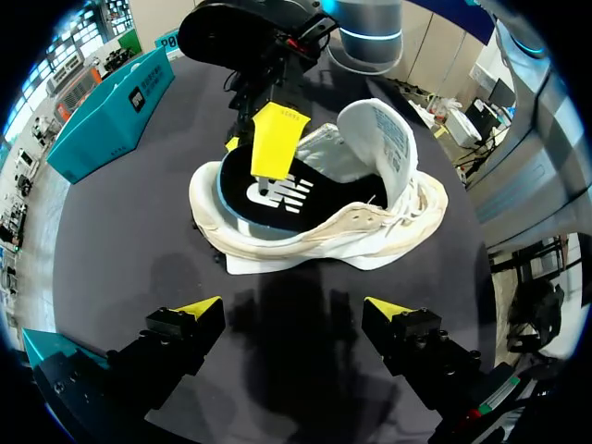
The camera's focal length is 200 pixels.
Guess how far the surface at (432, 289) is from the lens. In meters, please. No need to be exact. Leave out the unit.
0.20
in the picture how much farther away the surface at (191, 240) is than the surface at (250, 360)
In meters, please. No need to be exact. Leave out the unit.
0.05
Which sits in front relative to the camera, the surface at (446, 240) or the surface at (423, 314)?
surface at (423, 314)
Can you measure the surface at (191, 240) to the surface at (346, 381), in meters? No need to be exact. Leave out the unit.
0.25
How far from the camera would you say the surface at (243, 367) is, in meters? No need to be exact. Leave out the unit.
0.17
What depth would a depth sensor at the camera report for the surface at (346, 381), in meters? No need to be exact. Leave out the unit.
0.17
